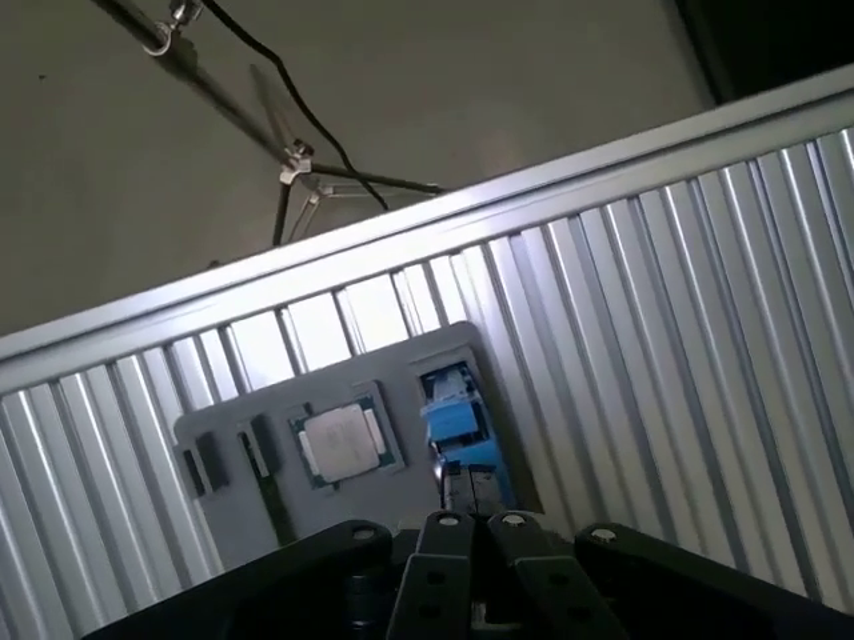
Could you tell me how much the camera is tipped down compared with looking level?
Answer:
89°.
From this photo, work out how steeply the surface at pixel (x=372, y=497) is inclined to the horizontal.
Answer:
1°.
